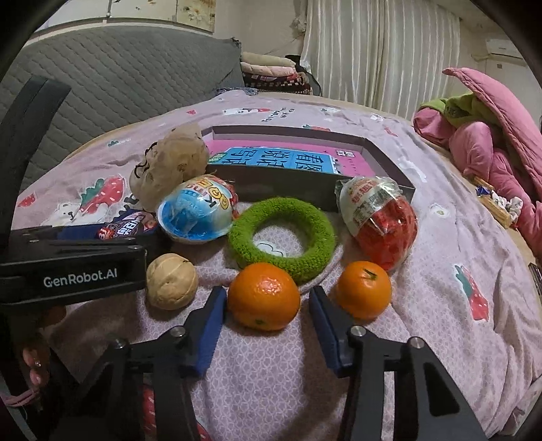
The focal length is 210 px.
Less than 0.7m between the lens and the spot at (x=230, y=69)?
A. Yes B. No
B
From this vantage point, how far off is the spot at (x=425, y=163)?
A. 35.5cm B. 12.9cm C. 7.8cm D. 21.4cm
A
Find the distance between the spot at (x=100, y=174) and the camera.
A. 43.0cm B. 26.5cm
B
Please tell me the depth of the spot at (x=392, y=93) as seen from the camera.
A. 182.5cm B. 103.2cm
A
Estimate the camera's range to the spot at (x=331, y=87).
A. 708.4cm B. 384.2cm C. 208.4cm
C
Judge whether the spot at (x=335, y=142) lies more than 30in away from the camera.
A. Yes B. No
B
